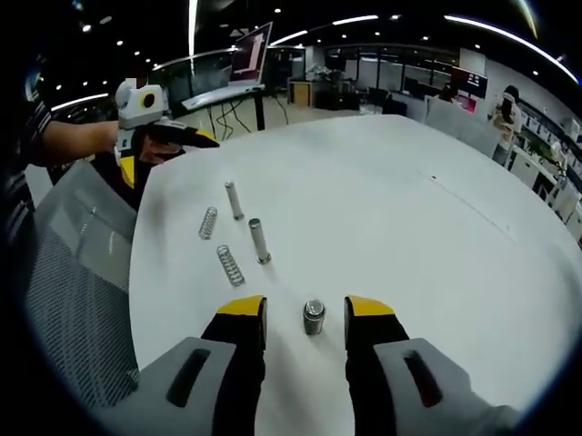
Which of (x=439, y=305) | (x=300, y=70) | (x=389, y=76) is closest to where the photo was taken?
(x=439, y=305)

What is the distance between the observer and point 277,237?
0.241 meters

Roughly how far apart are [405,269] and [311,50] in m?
5.708

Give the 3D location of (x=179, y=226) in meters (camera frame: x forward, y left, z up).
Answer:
(0.261, 0.186, -0.016)

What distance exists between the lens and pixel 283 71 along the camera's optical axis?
388.4 cm

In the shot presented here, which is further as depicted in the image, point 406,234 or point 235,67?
point 235,67

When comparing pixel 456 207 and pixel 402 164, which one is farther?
pixel 402 164

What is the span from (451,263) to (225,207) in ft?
1.119

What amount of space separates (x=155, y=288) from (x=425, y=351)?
0.261m

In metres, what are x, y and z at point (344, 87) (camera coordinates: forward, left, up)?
(4.013, -1.167, 3.266)

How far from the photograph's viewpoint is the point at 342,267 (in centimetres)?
20.3

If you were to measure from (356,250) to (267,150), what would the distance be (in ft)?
1.154

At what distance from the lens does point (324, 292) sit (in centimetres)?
18.1

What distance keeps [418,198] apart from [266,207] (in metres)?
0.264

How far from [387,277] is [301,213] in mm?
145

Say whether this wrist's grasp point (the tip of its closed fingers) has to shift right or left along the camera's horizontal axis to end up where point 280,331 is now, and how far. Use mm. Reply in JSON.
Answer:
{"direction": "left", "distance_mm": 20}

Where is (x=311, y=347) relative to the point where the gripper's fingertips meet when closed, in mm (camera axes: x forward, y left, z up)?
(13, -7, -52)

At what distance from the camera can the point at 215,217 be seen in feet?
0.885

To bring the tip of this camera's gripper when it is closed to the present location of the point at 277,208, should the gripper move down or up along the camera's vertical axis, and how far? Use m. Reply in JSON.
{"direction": "up", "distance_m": 0.073}

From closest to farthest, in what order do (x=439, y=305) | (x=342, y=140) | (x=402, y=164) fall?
(x=439, y=305), (x=402, y=164), (x=342, y=140)

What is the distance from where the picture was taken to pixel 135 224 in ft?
0.877

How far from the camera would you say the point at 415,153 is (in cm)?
45.8

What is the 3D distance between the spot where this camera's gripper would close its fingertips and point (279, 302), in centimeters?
5.9

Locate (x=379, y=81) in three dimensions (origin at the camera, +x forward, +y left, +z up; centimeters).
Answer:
(356.3, -199.4, 330.7)

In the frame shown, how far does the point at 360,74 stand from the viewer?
12.401 ft

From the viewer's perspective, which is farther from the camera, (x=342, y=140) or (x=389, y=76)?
(x=389, y=76)

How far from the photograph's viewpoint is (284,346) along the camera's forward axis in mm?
140
